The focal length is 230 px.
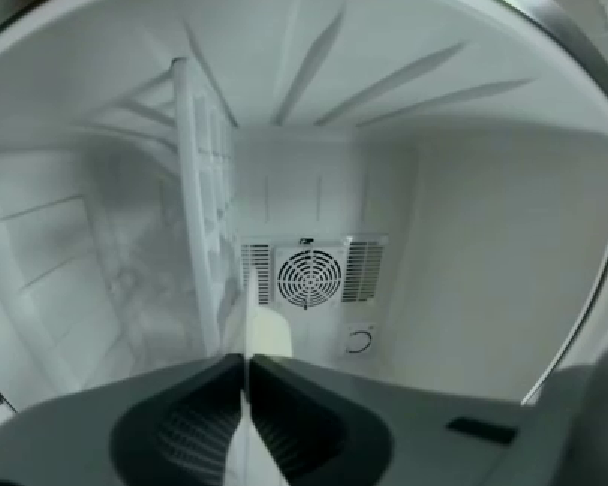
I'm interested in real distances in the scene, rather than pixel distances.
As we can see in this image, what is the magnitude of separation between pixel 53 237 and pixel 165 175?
132 millimetres

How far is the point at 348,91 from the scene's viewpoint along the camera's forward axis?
10.6 cm

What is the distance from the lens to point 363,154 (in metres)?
0.25

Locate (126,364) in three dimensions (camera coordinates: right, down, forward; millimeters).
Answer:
(-229, 168, 220)

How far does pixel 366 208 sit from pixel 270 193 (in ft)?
0.38

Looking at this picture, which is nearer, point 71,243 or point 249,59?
point 249,59

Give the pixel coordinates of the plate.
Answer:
(271,332)

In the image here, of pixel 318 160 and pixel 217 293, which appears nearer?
pixel 217 293

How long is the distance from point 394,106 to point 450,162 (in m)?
0.12

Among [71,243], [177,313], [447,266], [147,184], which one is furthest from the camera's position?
[177,313]

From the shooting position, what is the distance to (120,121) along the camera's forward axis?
102 millimetres

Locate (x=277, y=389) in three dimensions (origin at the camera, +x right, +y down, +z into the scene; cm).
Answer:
(-0.8, 6.0, 8.3)

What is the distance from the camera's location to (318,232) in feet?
0.90

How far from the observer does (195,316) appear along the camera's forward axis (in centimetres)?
28.1

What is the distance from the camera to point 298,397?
0.236ft

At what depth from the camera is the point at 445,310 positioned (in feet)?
0.77

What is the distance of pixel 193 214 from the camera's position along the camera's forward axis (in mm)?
76

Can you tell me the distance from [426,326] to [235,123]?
30.5 centimetres
